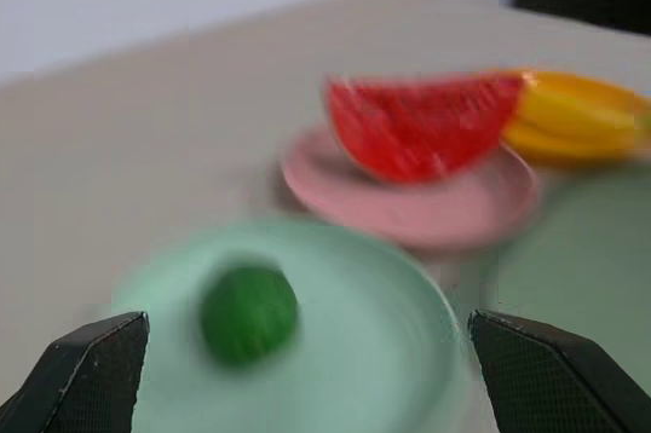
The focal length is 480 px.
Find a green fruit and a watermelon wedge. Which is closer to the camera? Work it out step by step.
Green fruit: at (248, 311), depth ≈ 22.8 cm
Watermelon wedge: at (409, 132), depth ≈ 35.9 cm
Compare the depths: 22.8 < 35.9
Closer: green fruit
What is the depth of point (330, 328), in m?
0.266
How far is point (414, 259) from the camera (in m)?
0.309
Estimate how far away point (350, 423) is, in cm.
22.2
